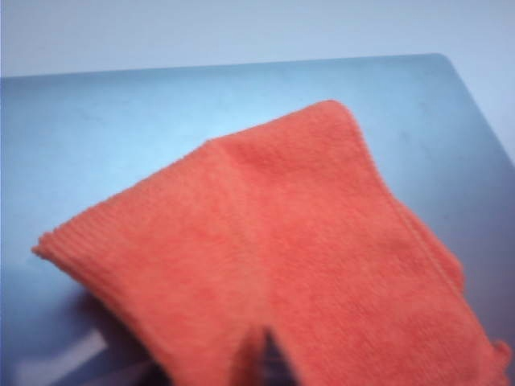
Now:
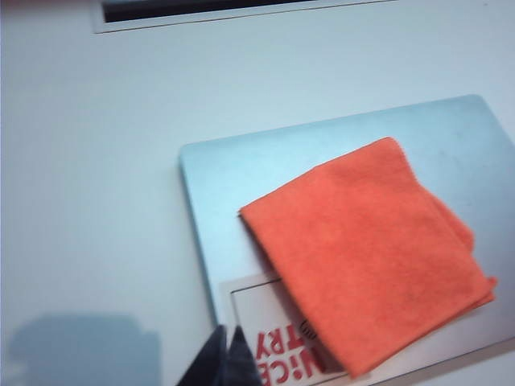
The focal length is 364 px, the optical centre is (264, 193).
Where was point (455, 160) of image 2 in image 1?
[422, 146]
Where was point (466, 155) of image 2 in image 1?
[436, 139]
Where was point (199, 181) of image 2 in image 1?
out of view
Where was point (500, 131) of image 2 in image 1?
[473, 108]
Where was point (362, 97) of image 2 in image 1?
[286, 43]
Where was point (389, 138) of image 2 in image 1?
[333, 102]
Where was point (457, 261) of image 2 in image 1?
[450, 321]
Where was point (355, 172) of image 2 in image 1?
[280, 158]
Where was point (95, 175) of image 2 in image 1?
out of view
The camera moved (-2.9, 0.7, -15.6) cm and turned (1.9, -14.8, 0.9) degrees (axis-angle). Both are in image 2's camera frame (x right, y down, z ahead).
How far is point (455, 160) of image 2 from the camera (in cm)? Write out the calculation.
Same point in image 1: (422, 146)
Lens distortion: small
With the camera's turn undone = (422, 146) rotated by (-1.9, 14.8, -0.9) degrees = (549, 148)
Parallax in x = 549 - 455 = 94 px
Pixels from centre = 549 - 264 = 285 px
Depth = (focal length * move right - pixels from centre * move ahead) / parallax = (364 * (-2.9) - 285 * (-15.6)) / 94 = (-1055.6 - (-4446)) / 94 = 3390.4 / 94 = 36.1 cm
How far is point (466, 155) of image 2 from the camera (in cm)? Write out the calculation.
Same point in image 1: (436, 139)
Lens distortion: small
With the camera's turn undone = (436, 139) rotated by (-1.9, 14.8, -0.9) degrees = (568, 139)
Parallax in x = 568 - 466 = 102 px
Pixels from centre = 568 - 264 = 304 px
Depth = (focal length * move right - pixels from centre * move ahead) / parallax = (364 * (-2.9) - 304 * (-15.6)) / 102 = (-1055.6 - (-4742.4)) / 102 = 3686.8 / 102 = 36.1 cm
